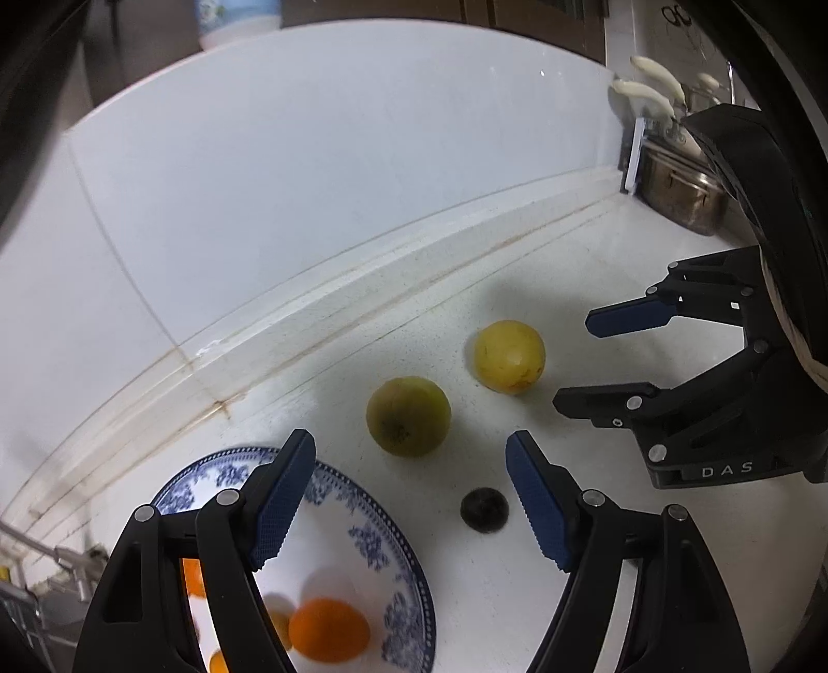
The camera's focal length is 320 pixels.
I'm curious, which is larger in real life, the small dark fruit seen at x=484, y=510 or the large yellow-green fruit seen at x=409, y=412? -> The large yellow-green fruit.
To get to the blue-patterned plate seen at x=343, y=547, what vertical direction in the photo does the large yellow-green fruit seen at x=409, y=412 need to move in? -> Down.
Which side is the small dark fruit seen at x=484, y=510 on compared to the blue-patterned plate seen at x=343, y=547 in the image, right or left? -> Right.
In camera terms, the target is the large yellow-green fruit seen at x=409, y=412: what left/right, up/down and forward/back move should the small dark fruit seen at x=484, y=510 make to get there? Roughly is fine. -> 4 cm left, 5 cm up, 2 cm forward.
